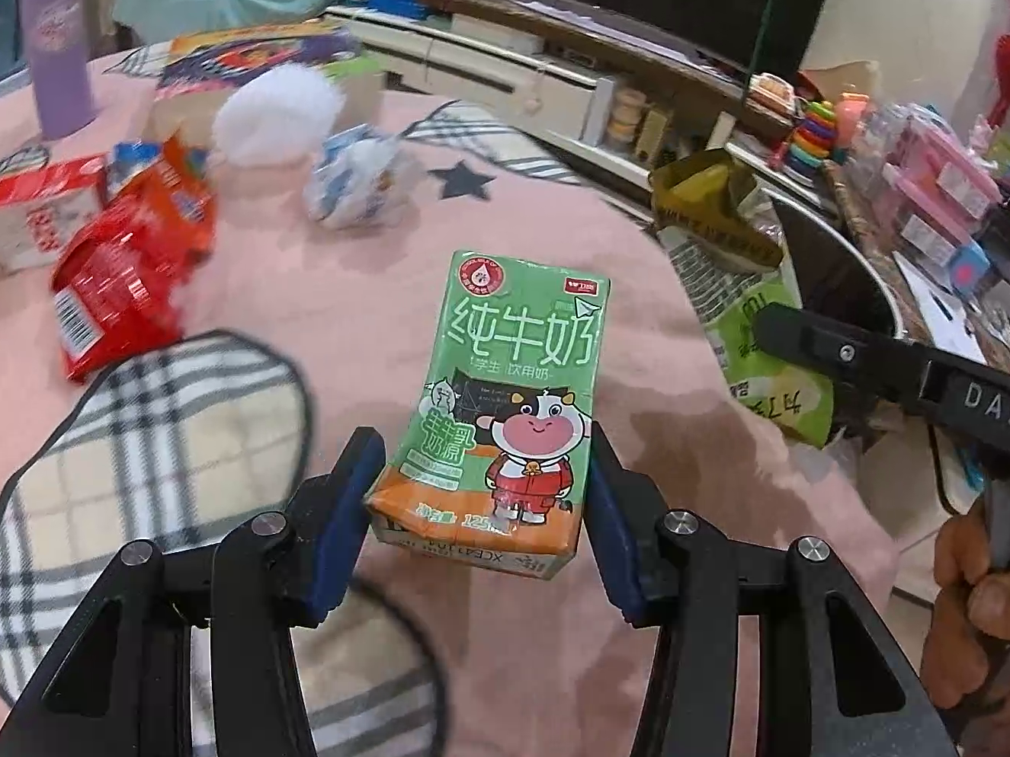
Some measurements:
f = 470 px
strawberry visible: no
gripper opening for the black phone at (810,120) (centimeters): not in this picture
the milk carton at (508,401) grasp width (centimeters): 4.1
